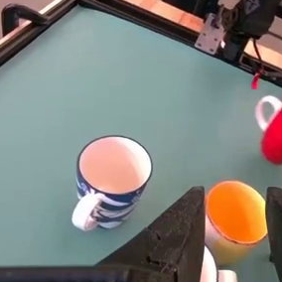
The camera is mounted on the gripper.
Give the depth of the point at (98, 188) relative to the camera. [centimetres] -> approximately 36.1 cm
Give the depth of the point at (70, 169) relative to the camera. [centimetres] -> approximately 49.5 cm
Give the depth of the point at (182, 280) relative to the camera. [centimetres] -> approximately 5.9 cm
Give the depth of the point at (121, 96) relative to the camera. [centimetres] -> approximately 61.1 cm
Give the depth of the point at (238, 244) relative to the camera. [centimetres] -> approximately 34.7 cm
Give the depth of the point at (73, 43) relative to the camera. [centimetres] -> approximately 68.4 cm
